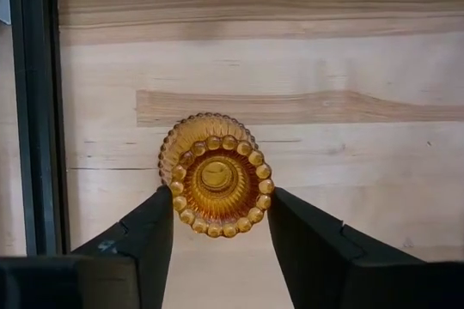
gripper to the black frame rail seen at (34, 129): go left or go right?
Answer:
Left.
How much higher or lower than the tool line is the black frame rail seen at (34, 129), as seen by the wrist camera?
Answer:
Up by 0.5 inches.
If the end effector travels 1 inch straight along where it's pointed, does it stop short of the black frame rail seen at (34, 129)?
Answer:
Yes.
